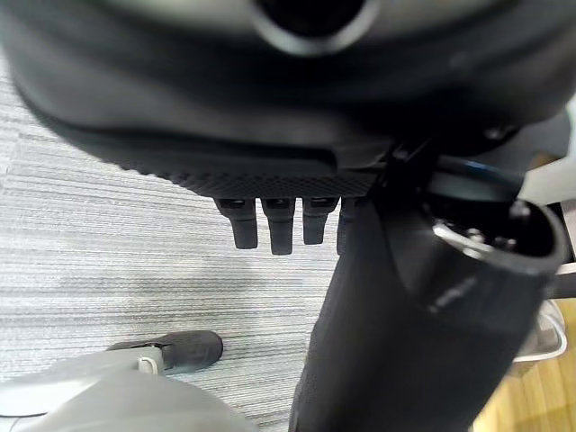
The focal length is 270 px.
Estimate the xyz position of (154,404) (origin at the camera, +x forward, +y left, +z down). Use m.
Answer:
(0.173, 0.094, 0.113)

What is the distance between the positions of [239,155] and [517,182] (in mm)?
59

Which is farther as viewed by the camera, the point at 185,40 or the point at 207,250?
the point at 207,250

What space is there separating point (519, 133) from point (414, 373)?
5.1 centimetres

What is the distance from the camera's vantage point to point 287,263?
0.58 meters

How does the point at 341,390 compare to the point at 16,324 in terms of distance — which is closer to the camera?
the point at 341,390

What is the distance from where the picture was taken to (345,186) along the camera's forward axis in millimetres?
83

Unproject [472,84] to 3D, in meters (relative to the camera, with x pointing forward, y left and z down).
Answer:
(0.046, -0.029, -0.024)

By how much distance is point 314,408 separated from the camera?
0.07 metres

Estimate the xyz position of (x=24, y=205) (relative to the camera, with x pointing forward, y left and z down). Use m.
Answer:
(0.438, 0.454, -0.036)

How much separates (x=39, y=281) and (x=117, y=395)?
0.39 metres

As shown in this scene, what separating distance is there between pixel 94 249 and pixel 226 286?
0.23 meters

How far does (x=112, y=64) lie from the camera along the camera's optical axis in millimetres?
45

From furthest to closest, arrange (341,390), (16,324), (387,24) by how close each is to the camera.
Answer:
(16,324)
(341,390)
(387,24)

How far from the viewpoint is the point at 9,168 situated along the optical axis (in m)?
0.43

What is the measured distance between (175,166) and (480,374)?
0.08m

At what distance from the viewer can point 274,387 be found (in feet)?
1.77

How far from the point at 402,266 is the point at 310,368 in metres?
0.04

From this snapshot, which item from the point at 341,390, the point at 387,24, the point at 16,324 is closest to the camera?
the point at 387,24

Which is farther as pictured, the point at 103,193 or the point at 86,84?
the point at 103,193

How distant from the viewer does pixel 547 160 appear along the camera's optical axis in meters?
0.06

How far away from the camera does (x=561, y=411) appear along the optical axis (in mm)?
462

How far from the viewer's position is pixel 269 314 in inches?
21.80
